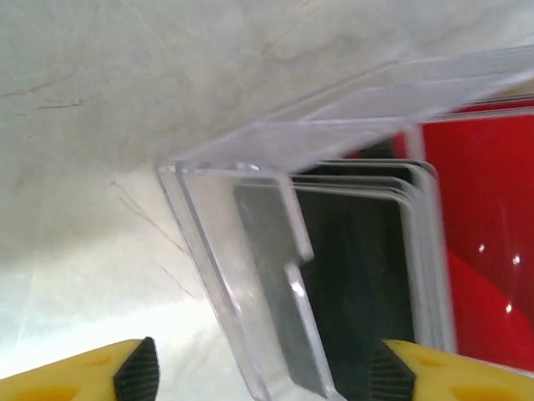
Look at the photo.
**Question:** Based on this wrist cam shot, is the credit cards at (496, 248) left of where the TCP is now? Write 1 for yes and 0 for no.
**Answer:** 0

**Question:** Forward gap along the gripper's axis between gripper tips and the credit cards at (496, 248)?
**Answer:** 2.8 cm

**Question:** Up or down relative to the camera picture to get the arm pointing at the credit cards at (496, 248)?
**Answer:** up

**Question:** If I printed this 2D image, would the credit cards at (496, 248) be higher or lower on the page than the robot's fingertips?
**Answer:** higher

